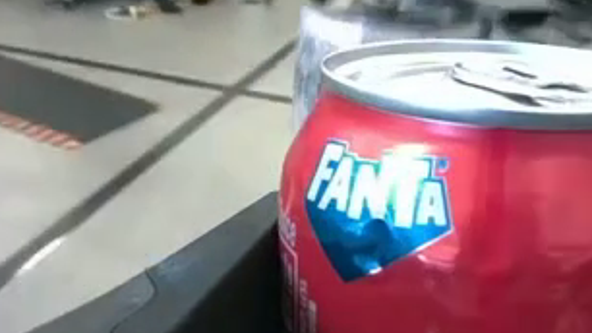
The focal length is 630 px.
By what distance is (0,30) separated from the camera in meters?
3.530

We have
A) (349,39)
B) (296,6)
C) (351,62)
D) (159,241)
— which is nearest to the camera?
(351,62)

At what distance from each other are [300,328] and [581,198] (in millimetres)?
41

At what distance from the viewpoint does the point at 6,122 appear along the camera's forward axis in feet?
8.667

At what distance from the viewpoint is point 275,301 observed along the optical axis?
0.095m

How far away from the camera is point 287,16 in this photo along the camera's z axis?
4.036 meters

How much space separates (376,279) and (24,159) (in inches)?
98.57

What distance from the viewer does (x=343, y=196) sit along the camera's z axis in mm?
75

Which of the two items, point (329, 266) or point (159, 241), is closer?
point (329, 266)

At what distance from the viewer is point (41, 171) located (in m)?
2.339

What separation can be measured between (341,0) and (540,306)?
0.437 feet

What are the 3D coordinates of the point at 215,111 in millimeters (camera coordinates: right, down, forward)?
(-327, -241, 2801)

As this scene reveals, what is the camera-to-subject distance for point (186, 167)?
2.384 meters

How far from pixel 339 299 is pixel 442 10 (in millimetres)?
123

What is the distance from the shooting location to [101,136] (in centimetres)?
257.3

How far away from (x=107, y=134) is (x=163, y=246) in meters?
0.777

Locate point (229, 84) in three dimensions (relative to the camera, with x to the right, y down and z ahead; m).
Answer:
(-0.298, -0.390, 3.053)

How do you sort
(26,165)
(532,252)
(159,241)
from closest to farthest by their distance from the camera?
(532,252), (159,241), (26,165)

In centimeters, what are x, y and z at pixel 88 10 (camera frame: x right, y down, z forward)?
(-117.7, -91.3, 388.7)

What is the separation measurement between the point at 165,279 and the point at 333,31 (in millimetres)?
108

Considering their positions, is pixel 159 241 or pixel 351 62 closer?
pixel 351 62

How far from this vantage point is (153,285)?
7.7cm

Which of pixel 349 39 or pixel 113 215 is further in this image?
pixel 113 215
